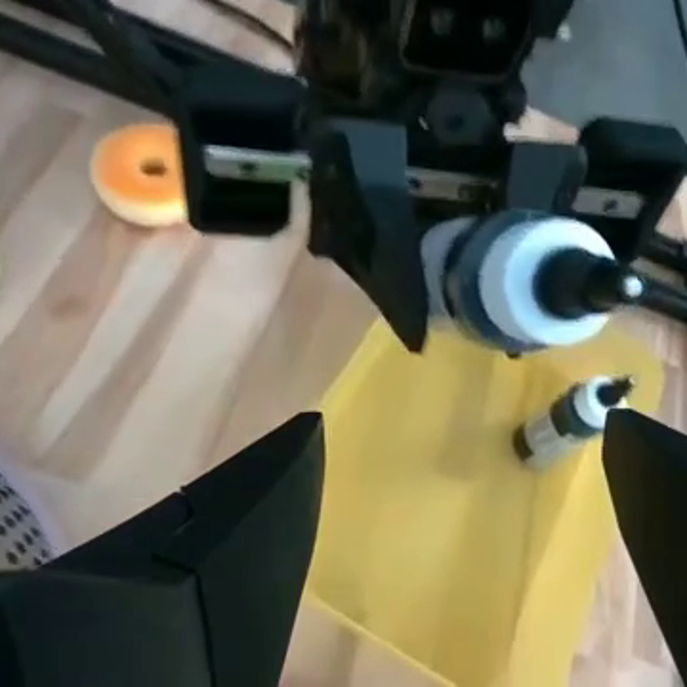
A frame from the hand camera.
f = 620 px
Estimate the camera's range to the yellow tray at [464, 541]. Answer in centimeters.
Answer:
40.4
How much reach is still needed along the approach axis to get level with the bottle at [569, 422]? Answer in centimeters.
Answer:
24.3
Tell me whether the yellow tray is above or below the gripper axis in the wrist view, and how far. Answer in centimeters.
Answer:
21.0 down
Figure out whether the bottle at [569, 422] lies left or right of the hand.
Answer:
right
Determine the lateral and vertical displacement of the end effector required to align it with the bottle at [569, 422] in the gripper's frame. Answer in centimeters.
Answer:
8.1 right; 12.7 down
